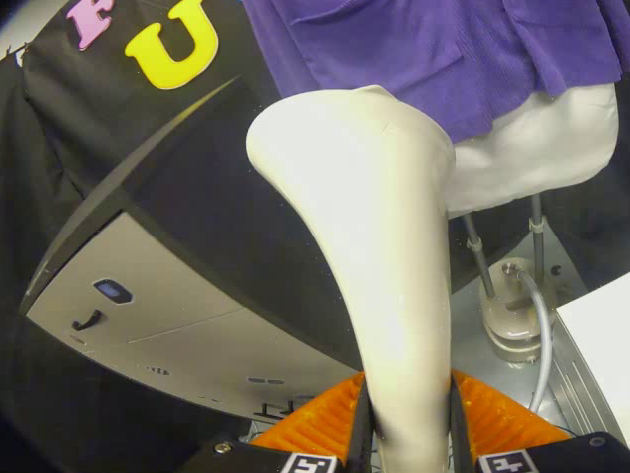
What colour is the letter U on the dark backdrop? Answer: The letter U is yellow.
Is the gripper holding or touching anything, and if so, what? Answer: The gripper is holding a smooth, cream-coloured object that has a long handle and flares out at the far end.
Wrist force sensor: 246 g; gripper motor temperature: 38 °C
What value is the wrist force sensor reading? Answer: 246 g
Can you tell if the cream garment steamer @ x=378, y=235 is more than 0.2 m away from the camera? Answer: Nope
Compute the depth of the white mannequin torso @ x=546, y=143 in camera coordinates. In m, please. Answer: 0.254 m
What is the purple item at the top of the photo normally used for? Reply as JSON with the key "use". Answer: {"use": "wearing as clothing"}
